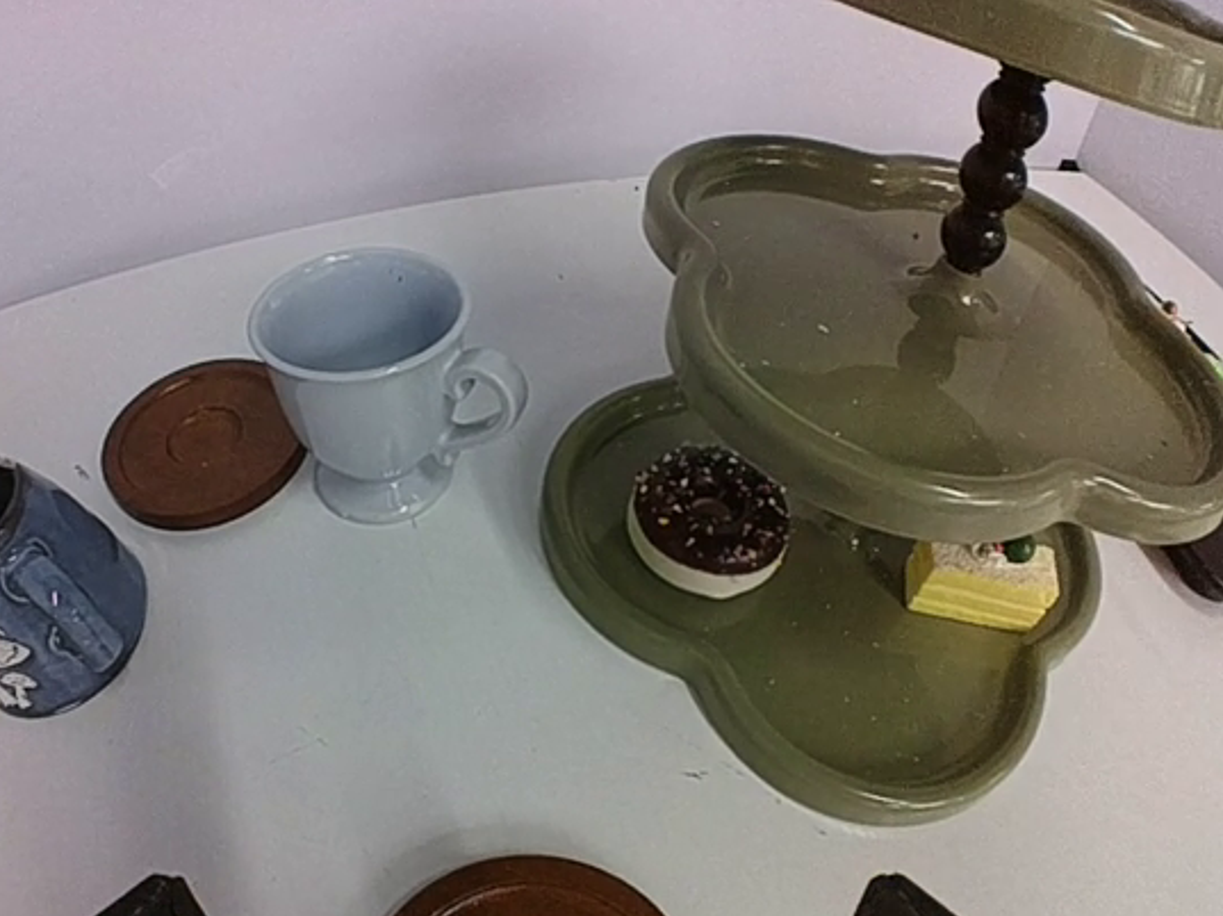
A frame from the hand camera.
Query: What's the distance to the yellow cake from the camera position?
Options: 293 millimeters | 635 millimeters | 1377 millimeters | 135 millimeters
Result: 293 millimeters
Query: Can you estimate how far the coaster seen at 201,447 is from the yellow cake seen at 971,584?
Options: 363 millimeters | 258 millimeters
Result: 363 millimeters
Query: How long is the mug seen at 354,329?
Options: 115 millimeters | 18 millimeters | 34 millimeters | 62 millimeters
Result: 115 millimeters
